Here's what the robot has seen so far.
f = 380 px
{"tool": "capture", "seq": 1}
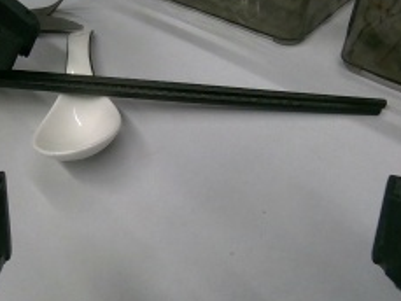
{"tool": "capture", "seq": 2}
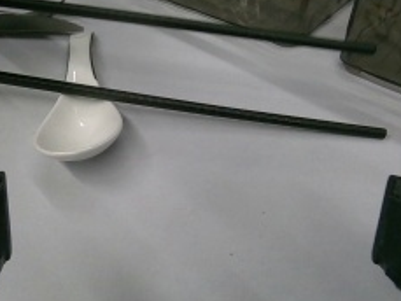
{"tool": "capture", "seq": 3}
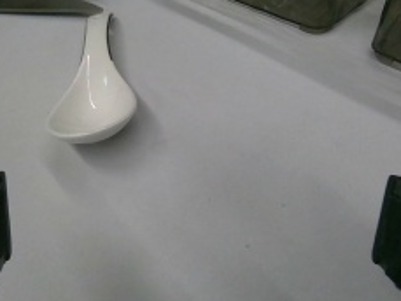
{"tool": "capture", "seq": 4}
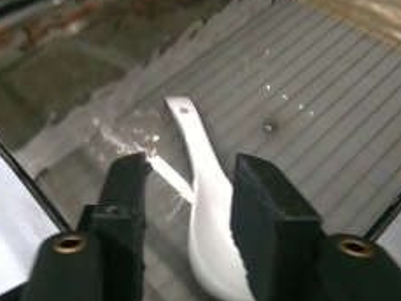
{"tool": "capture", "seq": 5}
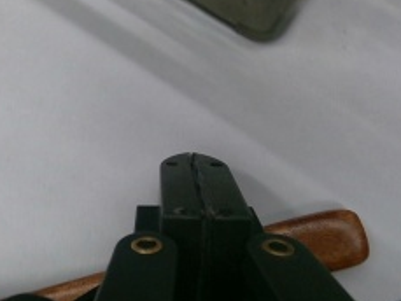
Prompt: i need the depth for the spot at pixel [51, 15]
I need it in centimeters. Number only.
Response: 12.4

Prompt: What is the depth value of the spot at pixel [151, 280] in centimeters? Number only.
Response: 6.0

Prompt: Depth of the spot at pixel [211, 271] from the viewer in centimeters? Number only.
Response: 7.5

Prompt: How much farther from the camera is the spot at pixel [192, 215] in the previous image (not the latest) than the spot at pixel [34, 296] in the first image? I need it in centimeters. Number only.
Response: 6.1

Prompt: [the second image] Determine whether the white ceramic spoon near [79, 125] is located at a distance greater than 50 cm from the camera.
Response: no

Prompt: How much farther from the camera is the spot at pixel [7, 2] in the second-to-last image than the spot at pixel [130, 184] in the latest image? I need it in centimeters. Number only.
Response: 19.6

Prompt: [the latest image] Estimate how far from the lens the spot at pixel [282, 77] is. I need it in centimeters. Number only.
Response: 12.6

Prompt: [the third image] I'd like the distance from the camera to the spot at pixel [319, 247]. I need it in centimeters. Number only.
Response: 13.8

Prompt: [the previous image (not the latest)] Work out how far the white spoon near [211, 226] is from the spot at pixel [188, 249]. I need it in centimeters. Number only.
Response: 1.6

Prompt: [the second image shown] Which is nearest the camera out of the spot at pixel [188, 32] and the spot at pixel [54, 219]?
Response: spot at pixel [54, 219]

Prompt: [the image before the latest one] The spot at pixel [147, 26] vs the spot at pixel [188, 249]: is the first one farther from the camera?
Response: yes

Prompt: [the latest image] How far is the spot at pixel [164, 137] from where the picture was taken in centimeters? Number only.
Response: 11.5

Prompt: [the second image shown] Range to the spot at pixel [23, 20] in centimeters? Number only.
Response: 27.1

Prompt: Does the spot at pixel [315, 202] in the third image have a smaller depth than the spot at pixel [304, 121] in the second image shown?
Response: yes

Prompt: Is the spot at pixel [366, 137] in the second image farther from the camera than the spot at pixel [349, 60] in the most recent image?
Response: yes

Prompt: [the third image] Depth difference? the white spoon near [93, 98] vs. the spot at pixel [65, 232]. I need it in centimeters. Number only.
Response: 4.0

